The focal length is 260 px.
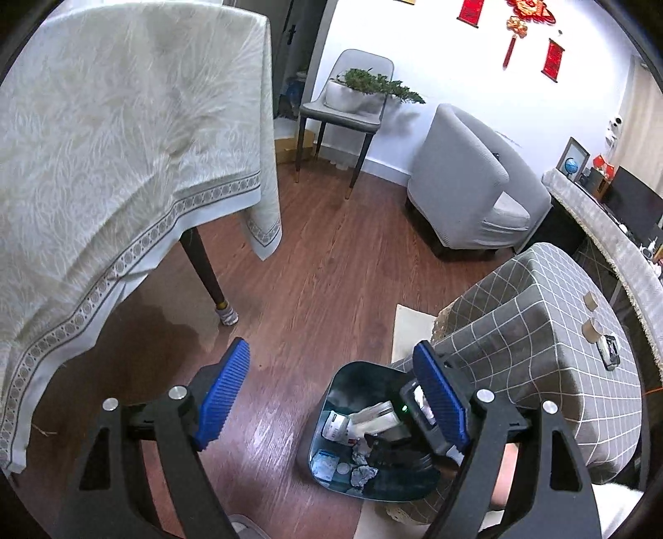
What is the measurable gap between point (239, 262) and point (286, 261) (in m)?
0.17

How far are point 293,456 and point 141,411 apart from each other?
0.57 metres

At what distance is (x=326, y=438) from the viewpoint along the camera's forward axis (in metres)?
0.53

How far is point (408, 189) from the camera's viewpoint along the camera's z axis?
128.3cm

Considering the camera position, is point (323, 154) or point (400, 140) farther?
point (323, 154)

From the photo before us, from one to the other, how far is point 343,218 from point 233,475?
1.10m

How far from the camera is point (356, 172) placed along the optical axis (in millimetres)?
1245

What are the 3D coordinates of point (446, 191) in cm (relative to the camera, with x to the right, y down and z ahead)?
(52.4, -37.3, 101.4)

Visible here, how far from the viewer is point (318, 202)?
1241 mm

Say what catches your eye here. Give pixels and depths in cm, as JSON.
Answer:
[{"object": "cream tablecloth", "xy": [124, 166], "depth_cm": 15.0}, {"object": "checked ottoman", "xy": [539, 340], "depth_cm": 22.9}, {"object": "dark teal trash bin", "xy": [327, 419], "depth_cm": 56.2}, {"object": "grey armchair", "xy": [468, 187], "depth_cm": 88.9}, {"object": "plant", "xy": [352, 100], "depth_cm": 107.3}]

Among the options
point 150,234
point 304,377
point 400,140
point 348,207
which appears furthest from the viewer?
point 400,140

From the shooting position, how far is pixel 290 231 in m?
1.04

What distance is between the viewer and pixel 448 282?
1.05 metres

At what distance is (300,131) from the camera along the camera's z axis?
1.17m

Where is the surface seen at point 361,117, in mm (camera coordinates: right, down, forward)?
(159, -791, 1102)

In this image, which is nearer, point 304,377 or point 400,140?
point 304,377

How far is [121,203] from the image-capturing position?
0.536 ft

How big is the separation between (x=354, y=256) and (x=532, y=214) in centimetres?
107.6
